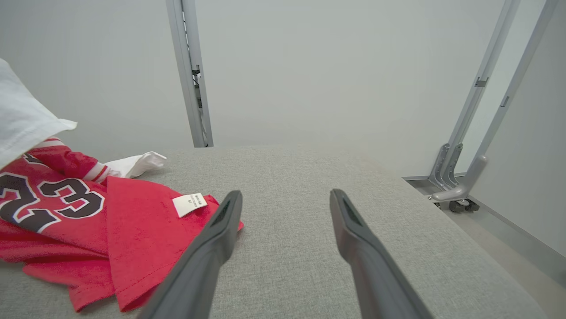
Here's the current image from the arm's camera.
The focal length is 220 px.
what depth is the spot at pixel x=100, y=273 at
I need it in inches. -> approximately 7.3 inches
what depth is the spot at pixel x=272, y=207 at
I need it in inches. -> approximately 11.4 inches
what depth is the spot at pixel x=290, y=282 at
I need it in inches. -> approximately 8.1 inches
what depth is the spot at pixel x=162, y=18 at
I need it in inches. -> approximately 22.4 inches
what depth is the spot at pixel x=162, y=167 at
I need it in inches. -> approximately 14.6 inches
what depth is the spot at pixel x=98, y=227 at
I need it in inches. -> approximately 8.1 inches
